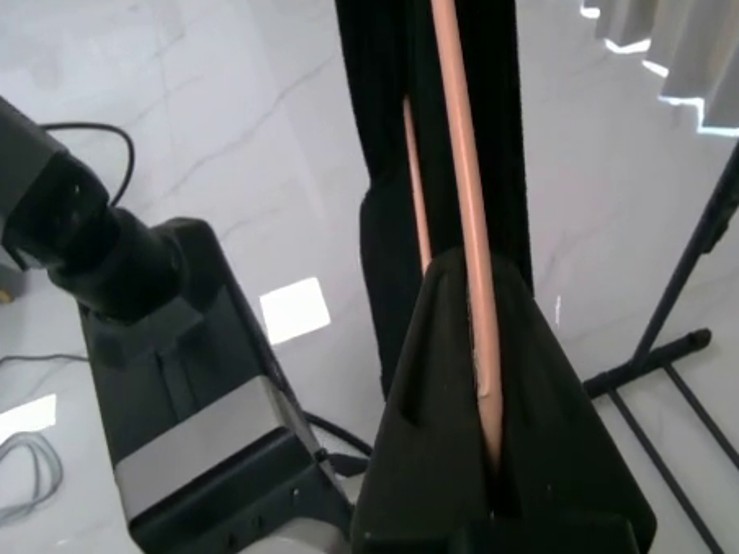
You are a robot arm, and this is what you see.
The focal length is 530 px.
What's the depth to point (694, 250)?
756 mm
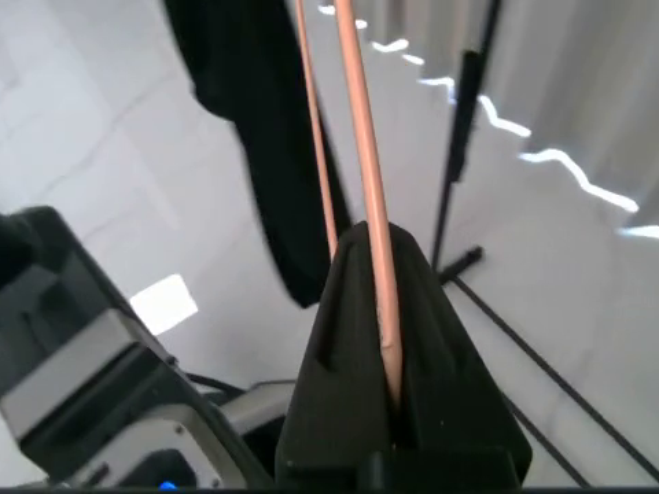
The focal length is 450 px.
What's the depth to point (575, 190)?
1393 mm
